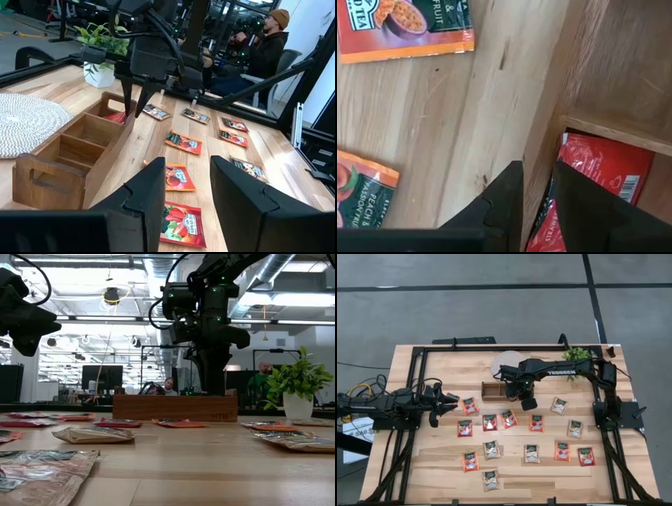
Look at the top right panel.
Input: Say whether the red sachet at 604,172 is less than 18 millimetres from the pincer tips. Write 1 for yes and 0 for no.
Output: 0
